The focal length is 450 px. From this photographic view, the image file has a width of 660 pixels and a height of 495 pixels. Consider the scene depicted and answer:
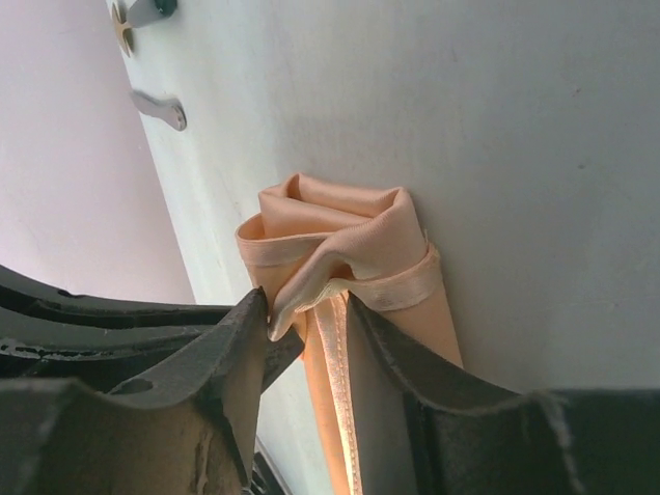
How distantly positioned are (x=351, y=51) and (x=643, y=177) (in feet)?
0.252

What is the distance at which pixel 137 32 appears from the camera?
0.327 metres

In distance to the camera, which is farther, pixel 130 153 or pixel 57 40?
pixel 130 153

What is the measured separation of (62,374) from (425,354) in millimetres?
99

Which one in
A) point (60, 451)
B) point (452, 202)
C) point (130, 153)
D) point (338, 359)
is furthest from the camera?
point (130, 153)

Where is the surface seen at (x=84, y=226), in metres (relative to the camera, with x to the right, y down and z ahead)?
(-0.299, -0.025, 0.530)

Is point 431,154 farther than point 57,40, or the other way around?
point 57,40

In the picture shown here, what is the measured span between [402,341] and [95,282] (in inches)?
22.03

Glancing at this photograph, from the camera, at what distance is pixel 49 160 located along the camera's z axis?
1.594 feet

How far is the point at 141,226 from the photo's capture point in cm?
56.5

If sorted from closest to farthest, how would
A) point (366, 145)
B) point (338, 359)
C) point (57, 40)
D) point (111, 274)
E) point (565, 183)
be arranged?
point (565, 183) → point (366, 145) → point (338, 359) → point (57, 40) → point (111, 274)

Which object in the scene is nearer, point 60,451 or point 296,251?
point 60,451

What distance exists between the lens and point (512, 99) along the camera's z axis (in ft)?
0.272

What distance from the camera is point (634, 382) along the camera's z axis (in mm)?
81

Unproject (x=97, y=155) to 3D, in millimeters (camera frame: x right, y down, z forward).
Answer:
(-273, -108, 509)

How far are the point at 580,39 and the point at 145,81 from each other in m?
0.359

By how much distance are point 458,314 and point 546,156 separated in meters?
0.050

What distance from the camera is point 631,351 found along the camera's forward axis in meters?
0.080

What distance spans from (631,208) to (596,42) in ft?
0.085

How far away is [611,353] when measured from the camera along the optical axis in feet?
0.272

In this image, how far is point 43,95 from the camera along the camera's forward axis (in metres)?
0.461

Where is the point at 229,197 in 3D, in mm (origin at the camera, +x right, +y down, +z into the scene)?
(-59, -29, 262)

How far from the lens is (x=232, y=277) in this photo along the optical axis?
0.323 m
